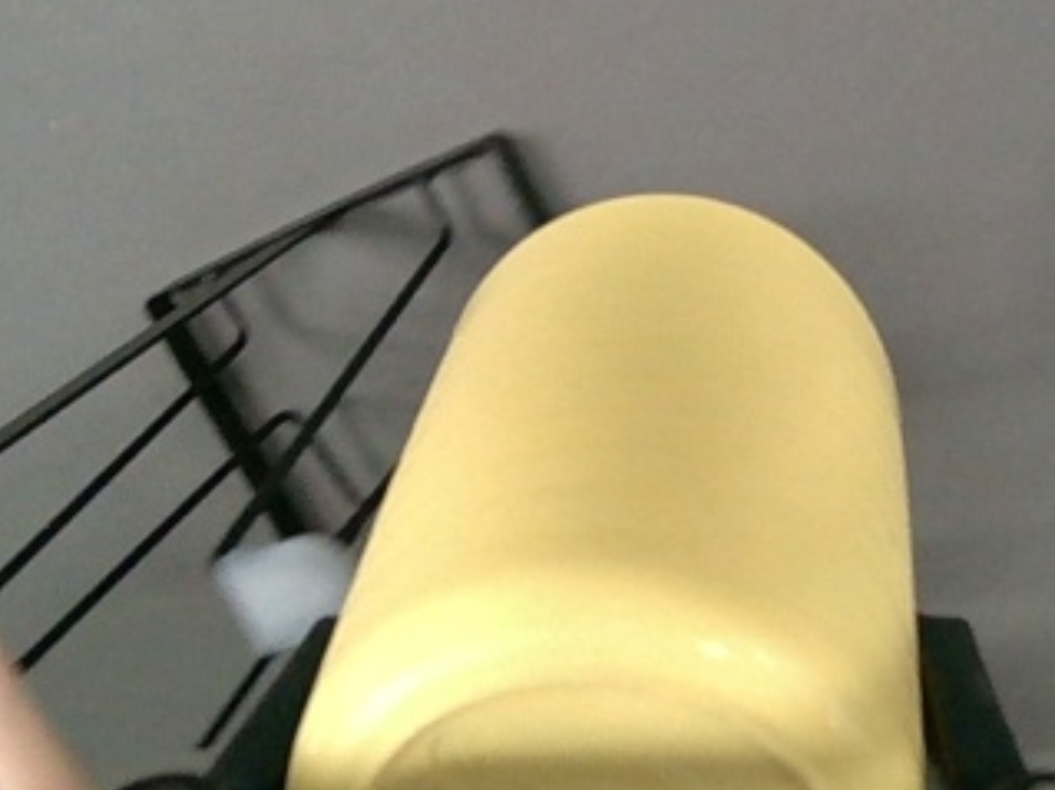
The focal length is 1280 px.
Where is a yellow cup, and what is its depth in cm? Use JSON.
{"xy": [606, 781], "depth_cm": 10.6}
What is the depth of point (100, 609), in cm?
45.2
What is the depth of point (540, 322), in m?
0.153
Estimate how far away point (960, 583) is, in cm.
38.0
